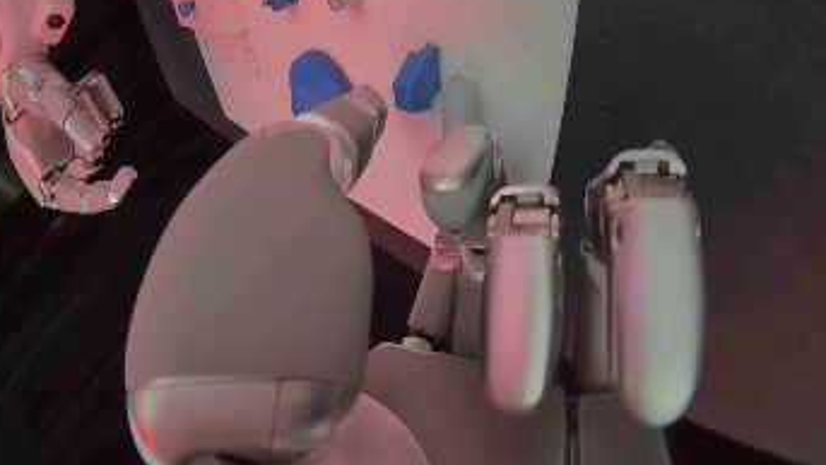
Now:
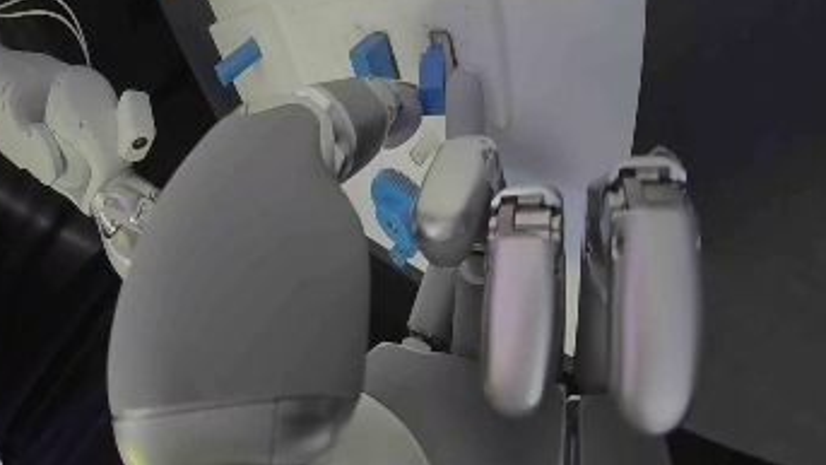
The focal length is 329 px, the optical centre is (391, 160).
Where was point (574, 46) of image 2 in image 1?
out of view
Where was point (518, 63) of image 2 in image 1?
out of view
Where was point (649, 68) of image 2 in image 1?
out of view
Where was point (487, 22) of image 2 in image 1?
out of view
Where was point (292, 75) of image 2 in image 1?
out of view
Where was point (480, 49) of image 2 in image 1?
out of view
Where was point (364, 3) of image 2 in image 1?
out of view
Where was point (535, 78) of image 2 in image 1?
out of view
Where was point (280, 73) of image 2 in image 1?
out of view
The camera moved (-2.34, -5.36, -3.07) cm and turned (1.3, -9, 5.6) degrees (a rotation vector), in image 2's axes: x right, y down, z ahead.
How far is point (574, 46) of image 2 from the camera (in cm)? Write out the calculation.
In image 1: out of view, so can't triangulate
Depth by eye ≈ 10.4 cm
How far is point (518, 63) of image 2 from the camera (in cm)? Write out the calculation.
In image 1: out of view, so can't triangulate
Depth by eye ≈ 12.4 cm
